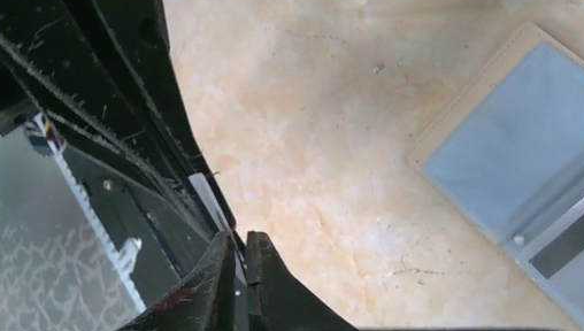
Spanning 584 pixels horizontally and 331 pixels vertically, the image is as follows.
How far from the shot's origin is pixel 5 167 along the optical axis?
565 mm

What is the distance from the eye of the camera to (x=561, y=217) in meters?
0.27

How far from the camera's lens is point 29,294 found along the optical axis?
538mm

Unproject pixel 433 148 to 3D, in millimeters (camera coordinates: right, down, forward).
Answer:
(86, -10, 310)

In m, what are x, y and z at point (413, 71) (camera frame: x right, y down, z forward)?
(0.075, -0.058, 0.316)

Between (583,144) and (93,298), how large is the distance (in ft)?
1.41

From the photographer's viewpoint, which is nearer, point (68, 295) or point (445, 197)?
point (445, 197)

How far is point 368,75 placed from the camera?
33.2 centimetres

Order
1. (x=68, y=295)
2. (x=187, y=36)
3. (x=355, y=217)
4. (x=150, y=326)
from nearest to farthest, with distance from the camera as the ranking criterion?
(x=150, y=326), (x=355, y=217), (x=187, y=36), (x=68, y=295)

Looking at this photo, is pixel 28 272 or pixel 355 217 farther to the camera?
pixel 28 272

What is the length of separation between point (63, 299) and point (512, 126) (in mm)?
453

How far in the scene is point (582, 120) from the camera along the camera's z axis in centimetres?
26.9

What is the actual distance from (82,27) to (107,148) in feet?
0.21

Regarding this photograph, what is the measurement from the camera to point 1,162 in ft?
1.87

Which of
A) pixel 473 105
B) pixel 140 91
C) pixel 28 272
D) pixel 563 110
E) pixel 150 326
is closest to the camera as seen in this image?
pixel 150 326

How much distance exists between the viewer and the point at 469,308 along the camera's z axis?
11.85 inches

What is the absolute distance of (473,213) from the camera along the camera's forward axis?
29.8 centimetres

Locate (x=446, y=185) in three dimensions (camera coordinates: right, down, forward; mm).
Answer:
(93, 12, 306)

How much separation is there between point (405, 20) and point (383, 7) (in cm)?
1.8

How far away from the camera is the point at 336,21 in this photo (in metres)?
0.34

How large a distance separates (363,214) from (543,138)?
0.379 feet

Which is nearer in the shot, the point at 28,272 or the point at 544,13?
the point at 544,13

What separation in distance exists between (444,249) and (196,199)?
18.8 cm
